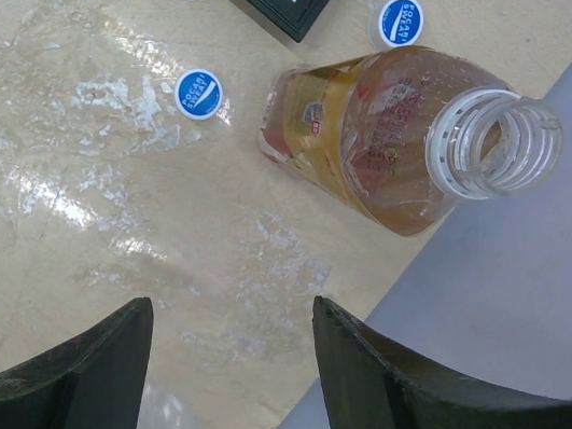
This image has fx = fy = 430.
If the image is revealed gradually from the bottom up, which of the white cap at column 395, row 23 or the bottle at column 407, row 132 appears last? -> the white cap
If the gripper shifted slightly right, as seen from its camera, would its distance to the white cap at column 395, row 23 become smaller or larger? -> smaller
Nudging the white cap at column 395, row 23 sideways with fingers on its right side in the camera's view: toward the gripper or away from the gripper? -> toward the gripper
